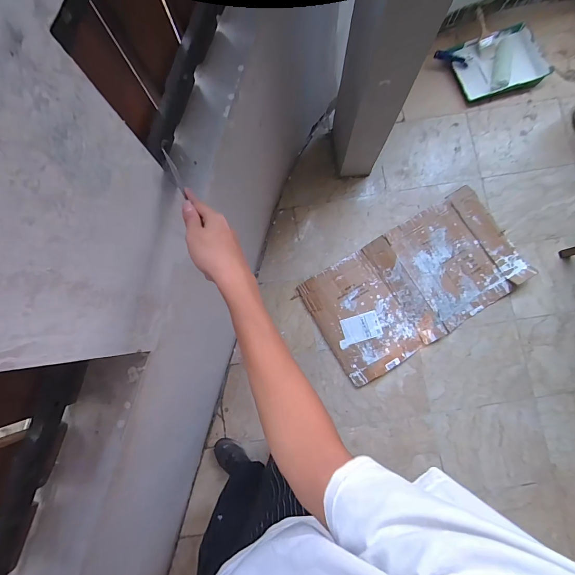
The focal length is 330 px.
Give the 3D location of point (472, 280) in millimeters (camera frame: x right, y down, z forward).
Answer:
(759, -29, 1332)

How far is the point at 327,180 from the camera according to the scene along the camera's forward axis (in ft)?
4.574

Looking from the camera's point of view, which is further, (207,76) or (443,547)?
(207,76)

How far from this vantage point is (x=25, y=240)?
258 mm

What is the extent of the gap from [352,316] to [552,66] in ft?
4.638

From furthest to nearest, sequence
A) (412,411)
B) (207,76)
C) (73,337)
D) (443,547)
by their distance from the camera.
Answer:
(412,411) → (207,76) → (73,337) → (443,547)

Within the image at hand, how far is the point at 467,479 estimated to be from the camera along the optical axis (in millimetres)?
1221

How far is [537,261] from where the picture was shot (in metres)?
1.325

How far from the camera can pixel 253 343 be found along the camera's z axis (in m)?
0.353

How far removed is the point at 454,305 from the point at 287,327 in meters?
0.680

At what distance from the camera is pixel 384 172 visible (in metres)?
1.377

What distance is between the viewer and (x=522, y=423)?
126.2 cm

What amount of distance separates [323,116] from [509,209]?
869 mm

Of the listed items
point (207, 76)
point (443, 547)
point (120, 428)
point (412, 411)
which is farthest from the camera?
point (412, 411)

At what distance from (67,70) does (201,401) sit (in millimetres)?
1201

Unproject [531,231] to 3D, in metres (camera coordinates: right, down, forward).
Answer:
(1.005, -0.230, 1.340)

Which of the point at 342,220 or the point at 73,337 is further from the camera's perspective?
the point at 342,220

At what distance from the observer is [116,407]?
538 millimetres

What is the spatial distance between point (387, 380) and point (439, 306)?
36.5cm

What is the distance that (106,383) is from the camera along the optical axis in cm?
54.0

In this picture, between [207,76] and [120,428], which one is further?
[207,76]

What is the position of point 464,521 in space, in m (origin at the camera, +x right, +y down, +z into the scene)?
(0.112, 0.148, 0.205)

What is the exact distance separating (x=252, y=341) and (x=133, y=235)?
201 mm
